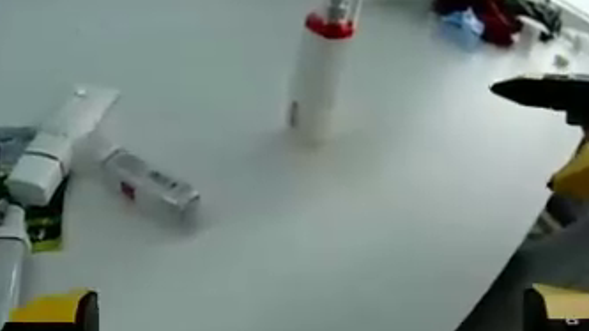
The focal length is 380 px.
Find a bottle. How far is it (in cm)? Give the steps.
Position in the image: (328, 30)
Edge pixels: (297, 53), (341, 65)
Apparent size = sqrt((341 - 297)**2 + (65 - 53)**2) = 46 px
Actual size ~ 4.2 cm
Depth = focal length * actual size / apparent size = 380 * 4.2 / 46 = 34.7 cm
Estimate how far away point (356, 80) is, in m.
0.531
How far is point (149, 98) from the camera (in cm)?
39.8
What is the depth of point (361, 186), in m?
0.352
